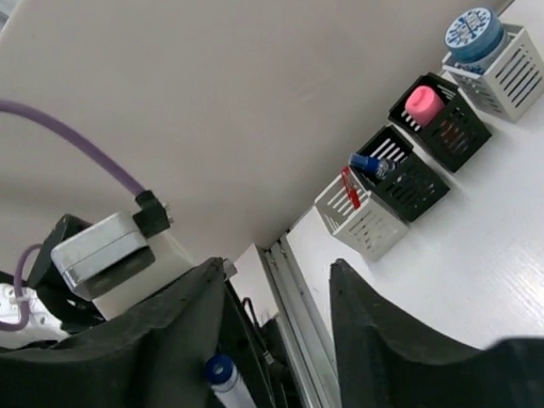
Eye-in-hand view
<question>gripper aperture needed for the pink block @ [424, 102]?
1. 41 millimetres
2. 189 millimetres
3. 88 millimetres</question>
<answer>1.</answer>
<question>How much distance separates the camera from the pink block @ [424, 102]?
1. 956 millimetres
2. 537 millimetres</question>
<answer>2.</answer>
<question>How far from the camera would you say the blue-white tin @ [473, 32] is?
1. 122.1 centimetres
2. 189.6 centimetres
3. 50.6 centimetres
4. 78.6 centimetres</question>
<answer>3.</answer>
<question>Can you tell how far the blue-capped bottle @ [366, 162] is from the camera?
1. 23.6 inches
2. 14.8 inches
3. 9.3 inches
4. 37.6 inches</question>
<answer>1.</answer>
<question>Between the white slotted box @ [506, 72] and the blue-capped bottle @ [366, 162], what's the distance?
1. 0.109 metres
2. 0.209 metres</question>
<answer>2.</answer>
